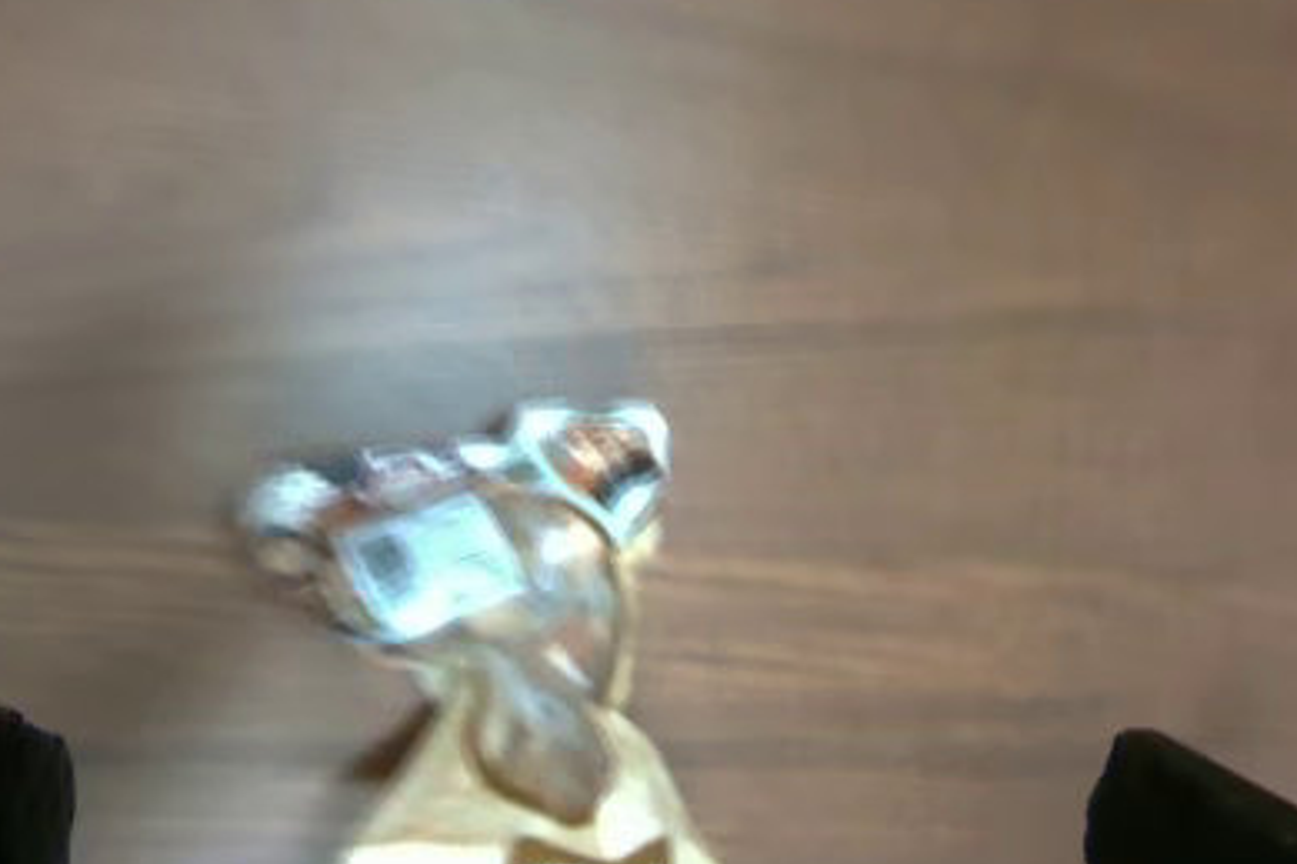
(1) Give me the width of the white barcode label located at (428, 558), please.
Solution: 2.1 in
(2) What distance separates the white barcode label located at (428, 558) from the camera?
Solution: 14.4 in
